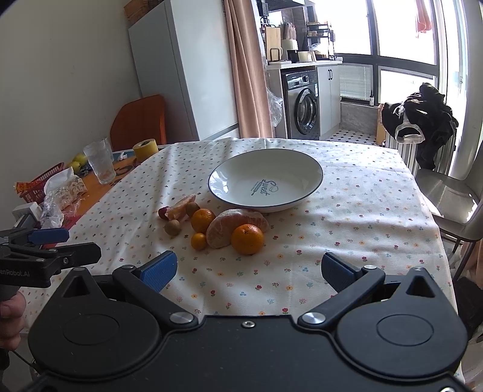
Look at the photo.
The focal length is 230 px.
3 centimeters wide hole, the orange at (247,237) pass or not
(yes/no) No.
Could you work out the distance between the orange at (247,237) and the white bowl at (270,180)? 17.5 centimeters.
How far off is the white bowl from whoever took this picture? 43.0 centimeters.
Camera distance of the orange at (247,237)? 28.3 centimeters.
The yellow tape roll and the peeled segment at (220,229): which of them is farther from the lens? The yellow tape roll.
